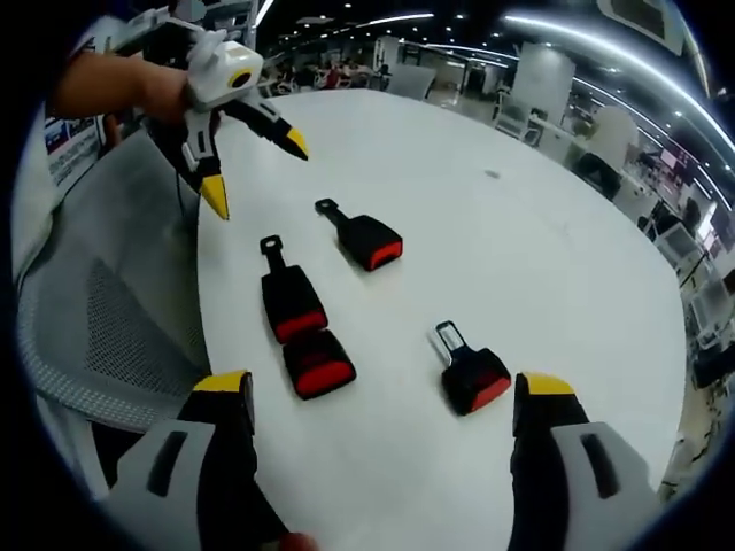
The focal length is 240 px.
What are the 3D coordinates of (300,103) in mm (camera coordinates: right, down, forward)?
(-344, -798, 881)

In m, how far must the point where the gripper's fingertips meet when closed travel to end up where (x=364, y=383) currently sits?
0.07

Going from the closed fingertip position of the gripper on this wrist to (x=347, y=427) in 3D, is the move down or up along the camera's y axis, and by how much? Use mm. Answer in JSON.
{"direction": "down", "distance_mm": 56}

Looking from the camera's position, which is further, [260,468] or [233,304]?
[233,304]

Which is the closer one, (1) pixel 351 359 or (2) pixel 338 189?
(1) pixel 351 359

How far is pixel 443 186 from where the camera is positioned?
44.0 centimetres

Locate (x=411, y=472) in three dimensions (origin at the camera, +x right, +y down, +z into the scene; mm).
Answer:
(28, 149, 139)

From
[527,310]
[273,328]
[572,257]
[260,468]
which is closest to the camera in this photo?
[260,468]

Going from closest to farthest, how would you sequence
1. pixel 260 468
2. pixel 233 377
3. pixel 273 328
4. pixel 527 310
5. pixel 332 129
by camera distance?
pixel 233 377 → pixel 260 468 → pixel 273 328 → pixel 527 310 → pixel 332 129

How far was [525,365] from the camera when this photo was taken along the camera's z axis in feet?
0.67

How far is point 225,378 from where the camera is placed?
82mm

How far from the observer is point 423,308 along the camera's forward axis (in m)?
0.25

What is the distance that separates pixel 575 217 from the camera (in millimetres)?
472

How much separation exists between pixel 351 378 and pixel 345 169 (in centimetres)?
39.1

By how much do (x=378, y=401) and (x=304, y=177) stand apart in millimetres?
391

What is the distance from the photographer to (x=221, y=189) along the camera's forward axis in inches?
8.26

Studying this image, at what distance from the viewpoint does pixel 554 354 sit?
0.21m

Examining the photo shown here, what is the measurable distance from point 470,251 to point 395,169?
24.6 centimetres

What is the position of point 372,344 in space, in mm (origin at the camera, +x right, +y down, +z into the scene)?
(-2, 62, 215)

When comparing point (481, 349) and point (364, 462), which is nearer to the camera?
point (364, 462)

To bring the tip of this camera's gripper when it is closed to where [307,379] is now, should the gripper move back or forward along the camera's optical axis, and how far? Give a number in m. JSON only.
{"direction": "forward", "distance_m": 0.041}

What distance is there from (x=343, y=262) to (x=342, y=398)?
0.513 ft

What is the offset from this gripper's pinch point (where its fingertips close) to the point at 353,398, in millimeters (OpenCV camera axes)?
(-22, 38, 54)

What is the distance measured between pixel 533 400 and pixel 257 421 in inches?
7.53

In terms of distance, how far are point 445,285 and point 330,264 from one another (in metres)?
0.14

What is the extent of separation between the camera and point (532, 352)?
214mm

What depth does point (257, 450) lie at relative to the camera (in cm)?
13.8
